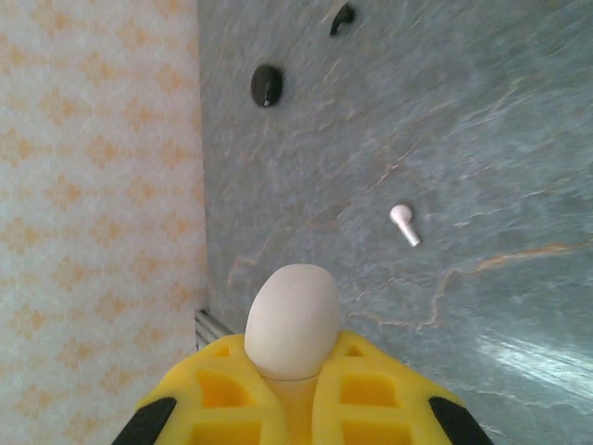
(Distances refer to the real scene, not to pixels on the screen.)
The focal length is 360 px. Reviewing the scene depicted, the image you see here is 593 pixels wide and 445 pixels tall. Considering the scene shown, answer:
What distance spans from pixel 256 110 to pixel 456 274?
0.331 meters

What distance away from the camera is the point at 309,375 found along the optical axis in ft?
0.243

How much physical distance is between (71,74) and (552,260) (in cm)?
72.2

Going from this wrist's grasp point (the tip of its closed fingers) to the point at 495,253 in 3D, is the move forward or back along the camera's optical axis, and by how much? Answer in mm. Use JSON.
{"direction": "forward", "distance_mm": 130}

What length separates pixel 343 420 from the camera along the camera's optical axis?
57 mm

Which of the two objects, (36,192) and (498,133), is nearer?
(498,133)

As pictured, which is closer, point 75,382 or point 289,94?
point 289,94

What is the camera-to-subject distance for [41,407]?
2.014ft

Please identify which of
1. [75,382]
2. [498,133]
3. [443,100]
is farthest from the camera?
[75,382]

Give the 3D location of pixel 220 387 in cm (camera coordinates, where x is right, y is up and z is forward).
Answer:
(-1.5, -3.2, 6.9)

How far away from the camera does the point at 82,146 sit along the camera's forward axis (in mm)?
625

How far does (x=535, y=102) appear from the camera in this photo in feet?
0.654

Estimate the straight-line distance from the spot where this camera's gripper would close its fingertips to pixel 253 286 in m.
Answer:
0.431

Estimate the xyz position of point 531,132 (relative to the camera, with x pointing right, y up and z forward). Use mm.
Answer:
(130, 49, 202)

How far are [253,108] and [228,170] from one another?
119mm

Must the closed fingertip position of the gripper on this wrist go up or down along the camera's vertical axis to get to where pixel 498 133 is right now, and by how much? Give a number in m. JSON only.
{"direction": "up", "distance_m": 0.087}

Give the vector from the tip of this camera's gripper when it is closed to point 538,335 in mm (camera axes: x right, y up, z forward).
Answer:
(137, -31, 113)

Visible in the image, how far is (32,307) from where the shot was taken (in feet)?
1.967

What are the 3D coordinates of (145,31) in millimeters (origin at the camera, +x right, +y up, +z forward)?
(-290, 350, 670)

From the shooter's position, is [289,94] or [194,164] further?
[194,164]

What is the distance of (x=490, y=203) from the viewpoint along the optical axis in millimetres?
224

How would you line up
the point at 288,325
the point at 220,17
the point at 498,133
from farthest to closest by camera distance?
the point at 220,17 > the point at 498,133 > the point at 288,325

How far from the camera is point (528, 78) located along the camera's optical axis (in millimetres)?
201

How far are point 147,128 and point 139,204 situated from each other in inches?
5.70

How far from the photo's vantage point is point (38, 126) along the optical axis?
1.934 ft

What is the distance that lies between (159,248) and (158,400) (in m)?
0.693

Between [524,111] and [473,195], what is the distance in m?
0.056
